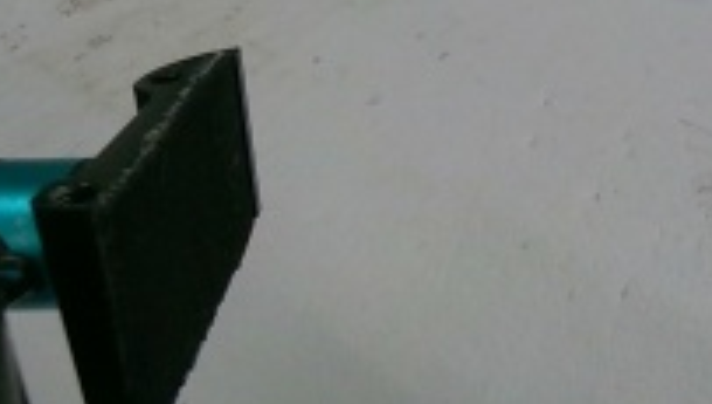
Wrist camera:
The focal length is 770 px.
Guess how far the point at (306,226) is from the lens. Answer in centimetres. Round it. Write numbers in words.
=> twenty-two centimetres
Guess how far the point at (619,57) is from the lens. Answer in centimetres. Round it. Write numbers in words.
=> twenty-five centimetres
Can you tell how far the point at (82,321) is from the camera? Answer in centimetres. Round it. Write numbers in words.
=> eight centimetres
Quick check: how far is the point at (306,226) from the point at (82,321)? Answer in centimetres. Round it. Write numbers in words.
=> fourteen centimetres
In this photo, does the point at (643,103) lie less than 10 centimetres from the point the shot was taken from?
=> nope
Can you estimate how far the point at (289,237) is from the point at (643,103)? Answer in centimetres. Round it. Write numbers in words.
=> twelve centimetres
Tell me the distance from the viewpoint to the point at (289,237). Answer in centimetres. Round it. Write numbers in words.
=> twenty-one centimetres
